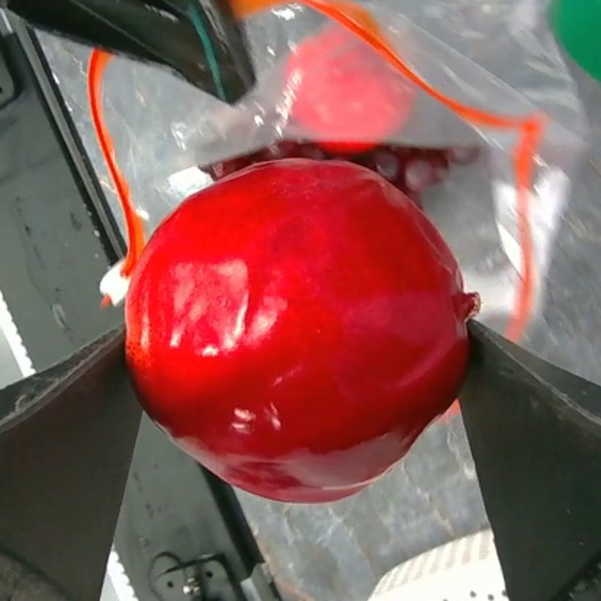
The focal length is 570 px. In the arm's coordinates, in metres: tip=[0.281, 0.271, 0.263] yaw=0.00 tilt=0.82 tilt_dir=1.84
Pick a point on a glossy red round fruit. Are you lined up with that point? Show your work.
Glossy red round fruit: pixel (299, 309)
Where the gripper would land if lowered vertically: (300, 333)
Error right in the image ≈ 0.012 m
Error up in the image ≈ 0.015 m
Image right, in the arm's axes = (cos(yaw), sin(yaw)) = (cos(0.00), sin(0.00)) = (1.000, 0.000)
Image up, in the arm's axes = (-sin(yaw), cos(yaw)) = (0.000, 1.000)
Move = error right · image right + error up · image up = 0.012 · (1.000, 0.000) + 0.015 · (0.000, 1.000) = (0.012, 0.015) m
Target = tip + move = (0.281, 0.271) + (0.012, 0.015) = (0.293, 0.286) m
Distance to move = √(0.012² + 0.015²) = 0.019 m
Lined up (within 0.02 m)? 0.019 < 0.02, so yes
